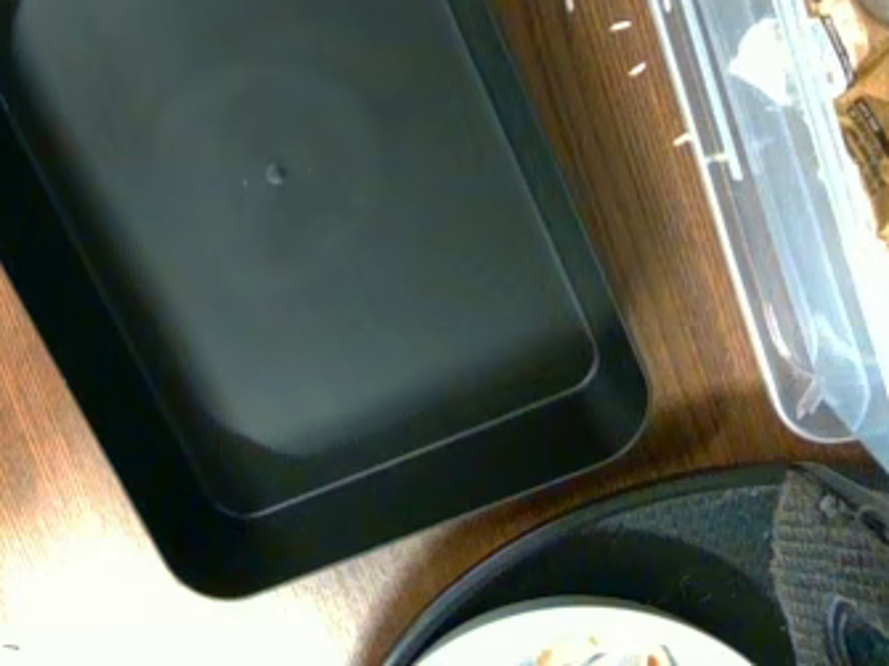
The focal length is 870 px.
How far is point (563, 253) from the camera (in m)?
0.324
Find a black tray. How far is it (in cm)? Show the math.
Position in the image: (176, 1)
Opposite edges: (12, 275), (505, 51)
Span in pixels = √((505 - 12)² + (275 - 51)²) = 542 px
Actual span ≈ 19.2 cm
Depth = focal length × actual span / span in pixels = 870 × 19.2 / 542 = 30.8 cm
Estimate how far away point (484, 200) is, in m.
0.323
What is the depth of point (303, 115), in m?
0.320
